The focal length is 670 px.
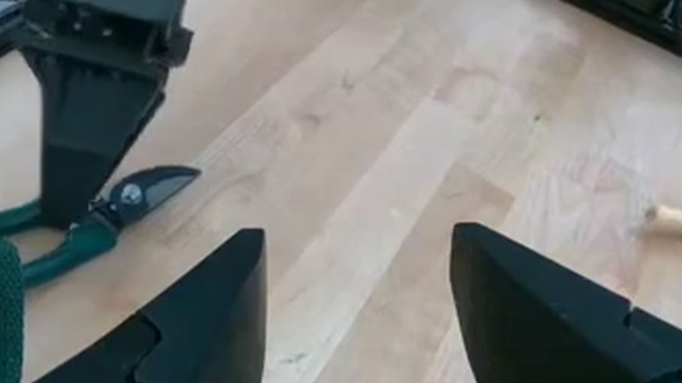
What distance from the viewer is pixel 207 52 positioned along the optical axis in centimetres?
50.0

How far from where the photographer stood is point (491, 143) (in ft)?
1.675

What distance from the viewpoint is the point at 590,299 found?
0.080m

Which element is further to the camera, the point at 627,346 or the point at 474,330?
the point at 474,330

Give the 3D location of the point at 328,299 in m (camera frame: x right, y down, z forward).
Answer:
(-0.008, 0.062, 0.393)

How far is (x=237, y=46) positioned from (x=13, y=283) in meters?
0.325

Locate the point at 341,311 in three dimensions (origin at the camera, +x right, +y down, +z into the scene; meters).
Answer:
(-0.001, 0.068, 0.390)

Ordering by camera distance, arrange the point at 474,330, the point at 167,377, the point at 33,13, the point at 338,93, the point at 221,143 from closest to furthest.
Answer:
1. the point at 167,377
2. the point at 474,330
3. the point at 33,13
4. the point at 221,143
5. the point at 338,93

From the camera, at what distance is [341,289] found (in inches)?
15.70

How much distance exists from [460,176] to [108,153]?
28.3 centimetres

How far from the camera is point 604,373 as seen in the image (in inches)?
2.63

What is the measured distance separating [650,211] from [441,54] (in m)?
0.201

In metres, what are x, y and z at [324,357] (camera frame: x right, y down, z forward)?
(-0.010, 0.089, 0.370)

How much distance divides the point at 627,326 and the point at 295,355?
306 millimetres

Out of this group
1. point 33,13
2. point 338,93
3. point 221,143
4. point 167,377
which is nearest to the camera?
point 167,377

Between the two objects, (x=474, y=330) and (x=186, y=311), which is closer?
(x=186, y=311)

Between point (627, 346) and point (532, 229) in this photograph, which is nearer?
point (627, 346)

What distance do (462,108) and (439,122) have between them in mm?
30

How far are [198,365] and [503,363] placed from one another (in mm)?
44

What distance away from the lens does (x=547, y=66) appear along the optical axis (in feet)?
1.937

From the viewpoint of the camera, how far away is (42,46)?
234 mm

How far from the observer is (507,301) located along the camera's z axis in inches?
3.42

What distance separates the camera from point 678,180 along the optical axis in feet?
1.749
